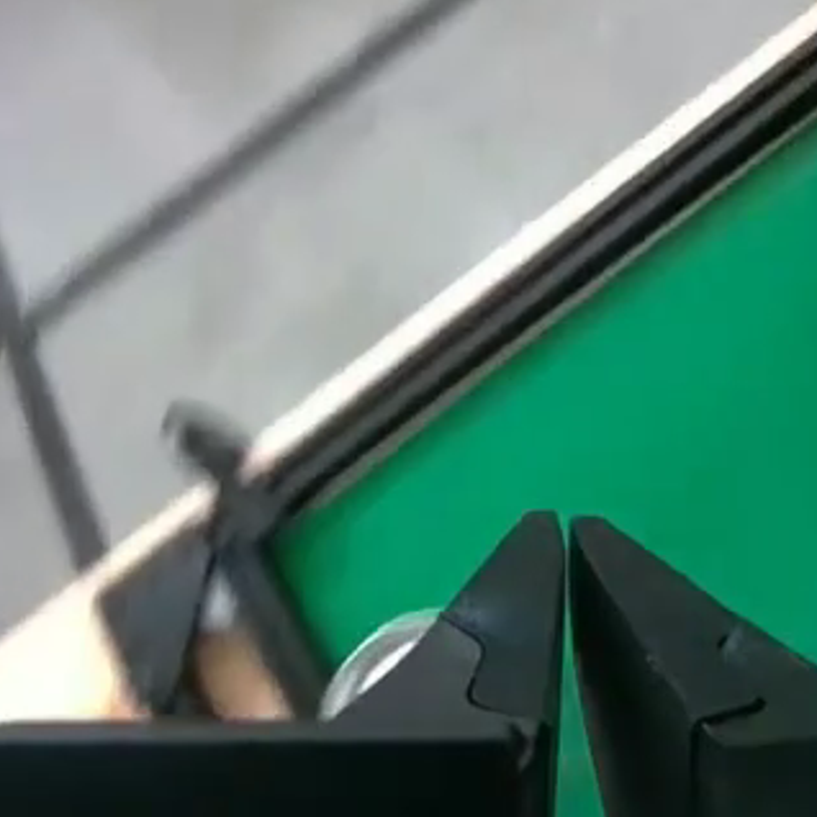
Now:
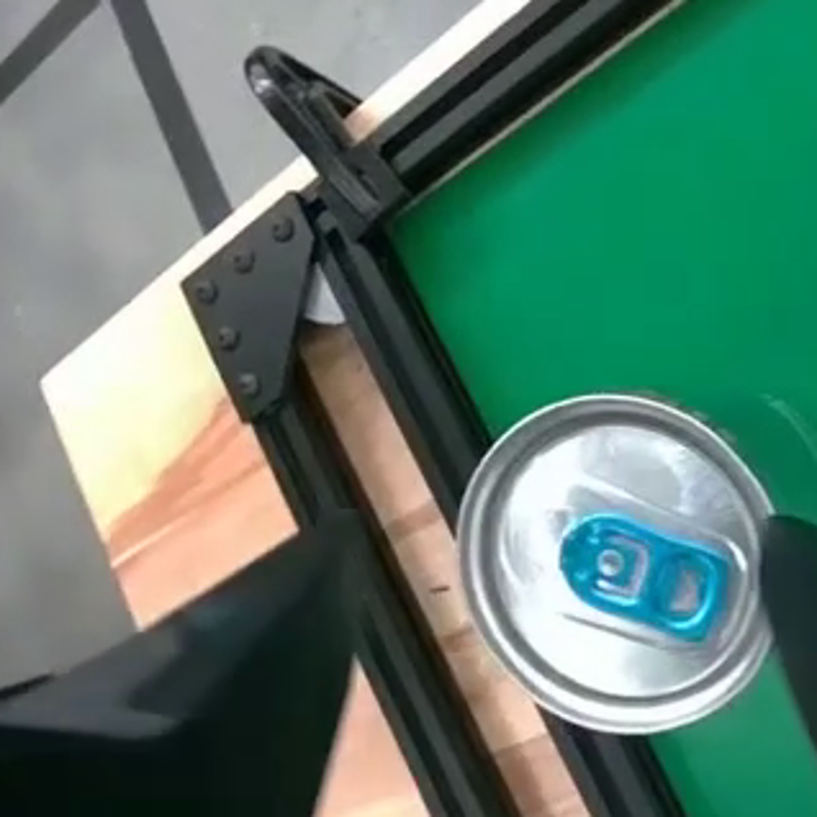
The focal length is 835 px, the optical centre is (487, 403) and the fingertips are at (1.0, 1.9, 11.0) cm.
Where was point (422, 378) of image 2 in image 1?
[297, 665]
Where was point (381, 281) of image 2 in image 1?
[266, 585]
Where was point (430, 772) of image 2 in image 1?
out of view
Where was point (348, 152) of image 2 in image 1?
[243, 485]
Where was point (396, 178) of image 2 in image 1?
[278, 503]
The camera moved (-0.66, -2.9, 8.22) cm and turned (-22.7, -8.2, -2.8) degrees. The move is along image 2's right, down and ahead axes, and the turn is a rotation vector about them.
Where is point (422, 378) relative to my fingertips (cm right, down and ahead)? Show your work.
Match in image 1: (297, 665)
Lens distortion: small
Corrected for the turn = (297, 665) rotated by (22.7, 8.2, 2.8) degrees = (422, 317)
Shift in y = 317 - 378 = -61 px
Pixels from centre = 317 - 403 = -86 px
Depth = (focal length · move down - pixels from centre · move ahead) / shift = (835 · (-2.9) - (-86) · 8.22) / (-61) = (-2421.5 - (-706.92)) / (-61) = -1714.58 / (-61) = 28.1 cm
Right of the camera = (x - centre x) · depth / focal length = (422 - 487) · 28.1 / 835 = -2.2 cm
Down from the camera = (y - centre y) · depth / focal length = (378 - 403) · 28.1 / 835 = -0.8 cm
From the fingertips = (right, down, depth) - fingertips = (-2.2, -0.8, 28.1) - (1.0, 1.9, 11.0) = (-3.2, -2.7, 17.1) cm
If I closed now, would that point be between the fingertips? no
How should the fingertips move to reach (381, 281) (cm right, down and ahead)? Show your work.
Match in image 1: (266, 585)
Lens distortion: small
Corrected for the turn = (266, 585) rotated by (22.7, 8.2, 2.8) degrees = (392, 241)
Shift in y = 241 - 281 = -40 px
Pixels from centre = 241 - 403 = -162 px
Depth = (focal length · move down - pixels from centre · move ahead) / shift = (835 · (-2.9) - (-162) · 8.22) / (-40) = (-2421.5 - (-1331.64)) / (-40) = -1089.86 / (-40) = 27.2 cm
Right of the camera = (x - centre x) · depth / focal length = (381 - 487) · 27.2 / 835 = -3.5 cm
Down from the camera = (y - centre y) · depth / focal length = (281 - 403) · 27.2 / 835 = -4.0 cm
From the fingertips = (right, down, depth) - fingertips = (-3.5, -4.0, 27.2) - (1.0, 1.9, 11.0) = (-4.5, -5.9, 16.2) cm
If I closed now, would that point be between the fingertips? no
